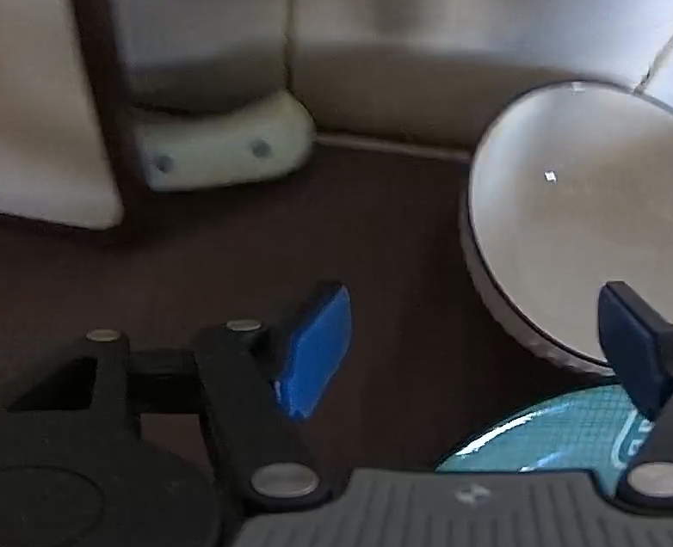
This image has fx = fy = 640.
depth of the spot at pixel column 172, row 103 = 11.1 inches.
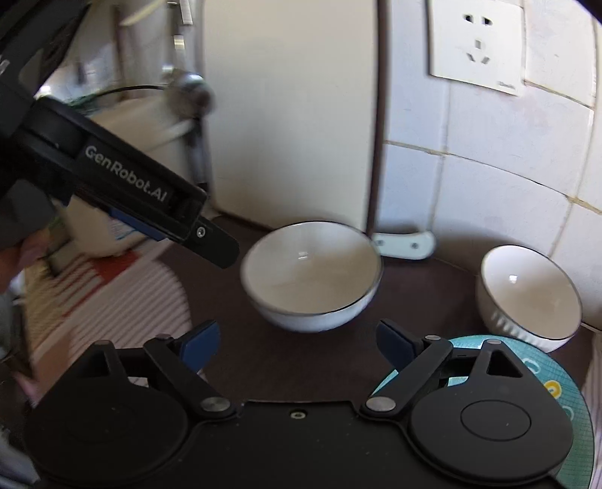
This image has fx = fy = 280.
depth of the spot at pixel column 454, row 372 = 3.1 inches.
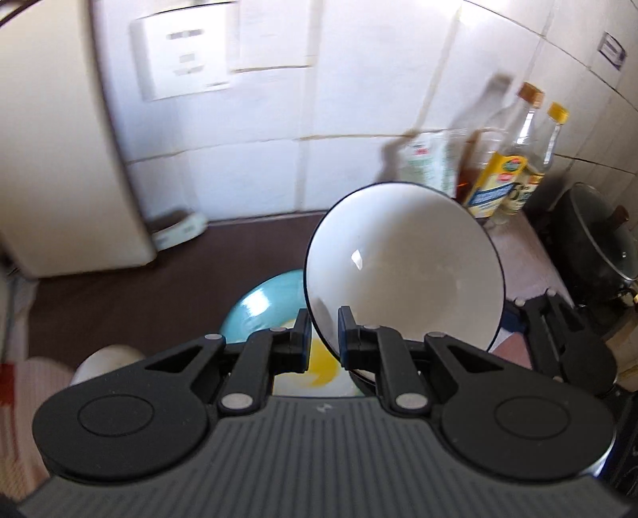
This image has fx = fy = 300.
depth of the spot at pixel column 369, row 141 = 14.4 inches.
